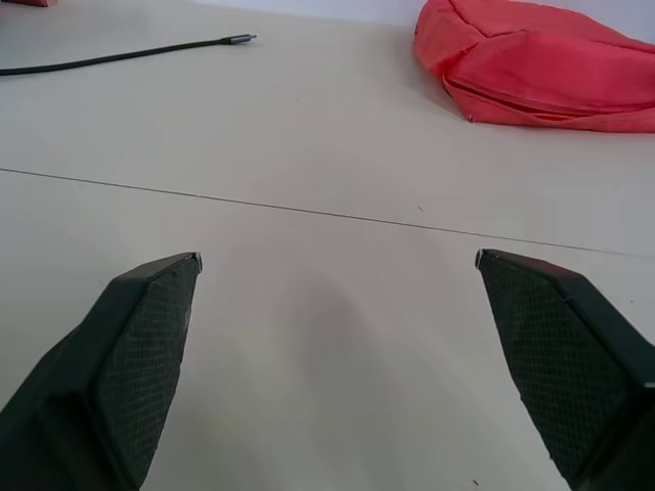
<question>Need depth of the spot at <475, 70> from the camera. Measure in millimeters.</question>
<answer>311 millimeters</answer>
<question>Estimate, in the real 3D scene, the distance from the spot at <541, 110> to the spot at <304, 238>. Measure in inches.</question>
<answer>9.2 inches</answer>
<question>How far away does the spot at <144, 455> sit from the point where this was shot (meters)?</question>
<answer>0.068 meters</answer>
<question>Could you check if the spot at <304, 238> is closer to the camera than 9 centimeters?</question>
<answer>No</answer>
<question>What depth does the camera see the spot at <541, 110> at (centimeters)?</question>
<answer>30.7 centimeters</answer>
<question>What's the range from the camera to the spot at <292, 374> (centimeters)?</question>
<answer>13.1 centimeters</answer>
